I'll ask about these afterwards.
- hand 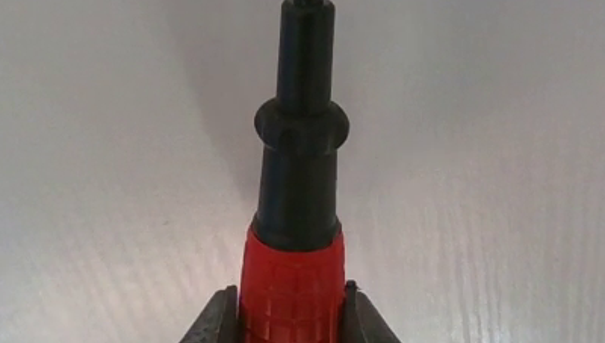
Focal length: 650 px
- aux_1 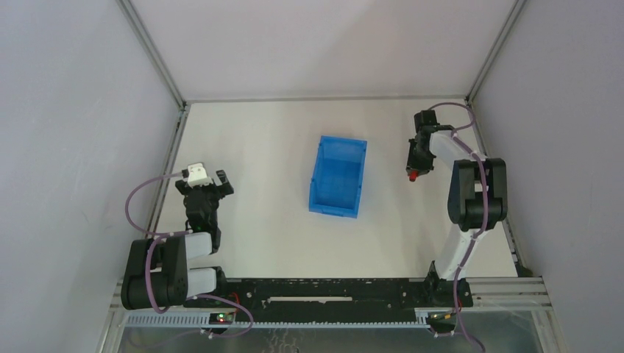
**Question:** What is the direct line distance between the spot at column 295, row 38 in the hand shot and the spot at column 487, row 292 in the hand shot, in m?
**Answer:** roughly 0.103 m

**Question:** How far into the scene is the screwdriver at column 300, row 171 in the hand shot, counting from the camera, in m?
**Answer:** roughly 0.117 m

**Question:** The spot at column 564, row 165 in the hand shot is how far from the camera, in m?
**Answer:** roughly 0.162 m

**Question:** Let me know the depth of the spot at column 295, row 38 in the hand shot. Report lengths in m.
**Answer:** roughly 0.111 m

